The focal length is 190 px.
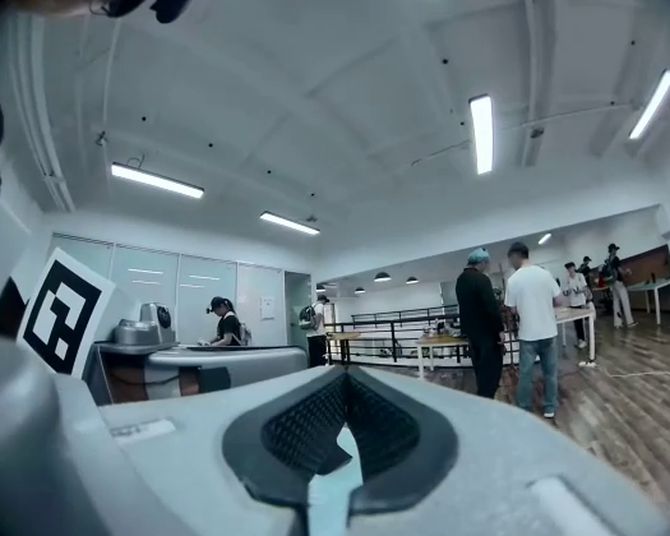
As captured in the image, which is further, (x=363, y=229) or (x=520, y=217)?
(x=363, y=229)

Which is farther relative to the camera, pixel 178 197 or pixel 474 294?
pixel 178 197

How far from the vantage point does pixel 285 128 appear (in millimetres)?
2255

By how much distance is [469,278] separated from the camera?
1664 mm

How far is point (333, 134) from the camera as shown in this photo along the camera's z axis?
2.429 meters

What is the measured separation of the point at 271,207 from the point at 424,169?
10.131 feet

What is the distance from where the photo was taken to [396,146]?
2601 mm

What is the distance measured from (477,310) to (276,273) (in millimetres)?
3684

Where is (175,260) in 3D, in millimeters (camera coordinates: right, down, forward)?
(-2583, -116, 2650)

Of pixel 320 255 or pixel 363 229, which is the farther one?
pixel 320 255

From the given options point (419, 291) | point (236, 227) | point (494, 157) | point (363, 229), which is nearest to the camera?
point (494, 157)

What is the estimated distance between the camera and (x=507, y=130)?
1.841 m

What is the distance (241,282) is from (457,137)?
14.483 feet

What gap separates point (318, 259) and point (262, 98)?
3.767 metres

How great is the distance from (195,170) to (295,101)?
192.9 cm

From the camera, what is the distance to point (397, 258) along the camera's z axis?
148.59 inches

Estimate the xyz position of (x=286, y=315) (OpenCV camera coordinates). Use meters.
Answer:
(-1.138, 1.116, 4.379)

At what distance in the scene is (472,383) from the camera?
2036mm

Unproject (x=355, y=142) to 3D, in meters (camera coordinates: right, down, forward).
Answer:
(0.284, -1.879, 2.565)

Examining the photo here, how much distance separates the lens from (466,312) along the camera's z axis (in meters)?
1.667

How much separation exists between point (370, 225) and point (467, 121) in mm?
2716

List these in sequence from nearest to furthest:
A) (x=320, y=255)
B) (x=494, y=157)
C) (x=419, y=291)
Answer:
(x=494, y=157), (x=320, y=255), (x=419, y=291)

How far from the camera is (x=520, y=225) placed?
2.402 m
